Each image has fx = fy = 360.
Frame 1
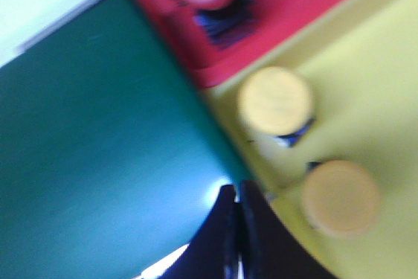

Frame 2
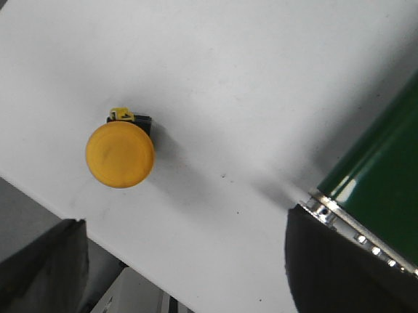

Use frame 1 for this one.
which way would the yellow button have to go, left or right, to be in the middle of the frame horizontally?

left

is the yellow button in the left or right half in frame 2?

left

